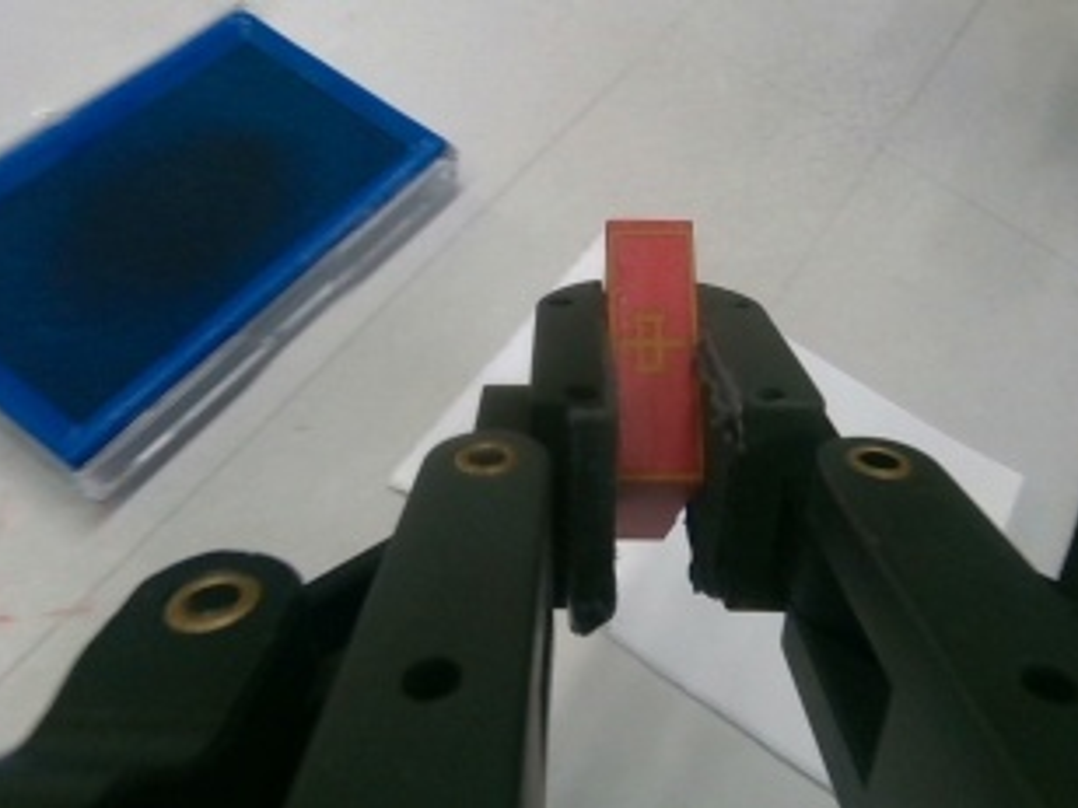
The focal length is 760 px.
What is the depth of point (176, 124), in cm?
21.6
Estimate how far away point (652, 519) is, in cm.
10.8
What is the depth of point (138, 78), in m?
0.21
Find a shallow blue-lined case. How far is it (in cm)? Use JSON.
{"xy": [99, 278], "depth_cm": 19.1}
